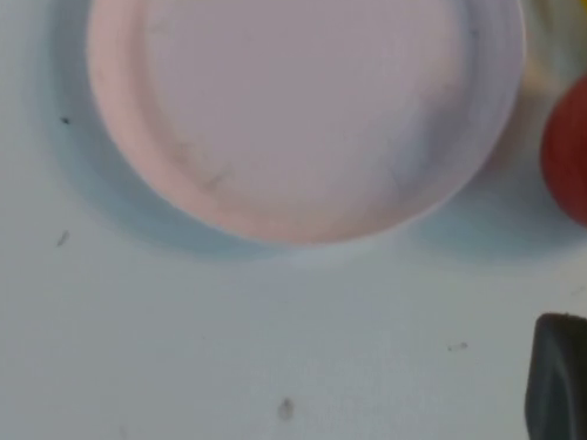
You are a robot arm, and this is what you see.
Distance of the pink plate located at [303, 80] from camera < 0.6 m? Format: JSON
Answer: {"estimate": true}
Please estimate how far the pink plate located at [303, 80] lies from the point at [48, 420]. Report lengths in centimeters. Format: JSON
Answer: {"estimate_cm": 17.9}
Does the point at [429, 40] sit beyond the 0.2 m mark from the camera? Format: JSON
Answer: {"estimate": true}
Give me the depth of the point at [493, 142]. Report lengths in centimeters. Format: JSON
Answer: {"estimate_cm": 31.4}
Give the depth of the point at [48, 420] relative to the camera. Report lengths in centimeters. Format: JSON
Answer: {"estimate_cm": 28.9}
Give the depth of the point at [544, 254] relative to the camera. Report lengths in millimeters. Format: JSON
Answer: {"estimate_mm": 315}
